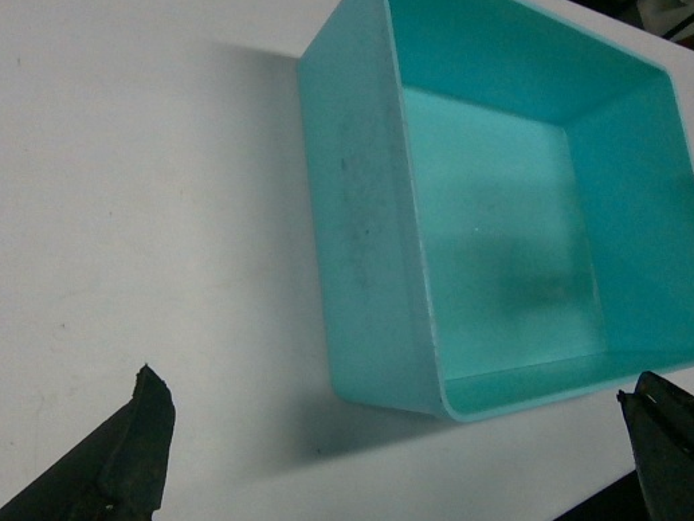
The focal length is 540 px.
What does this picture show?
An empty turquoise bin sits on a white surface, with the dark tips of a gripper visible at the bottom corners.

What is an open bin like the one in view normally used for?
Holding or storing things.

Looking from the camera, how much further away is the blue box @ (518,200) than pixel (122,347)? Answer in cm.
19.9

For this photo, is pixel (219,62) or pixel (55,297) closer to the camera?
pixel (55,297)

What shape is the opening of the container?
It is a rectangle with rounded corners.

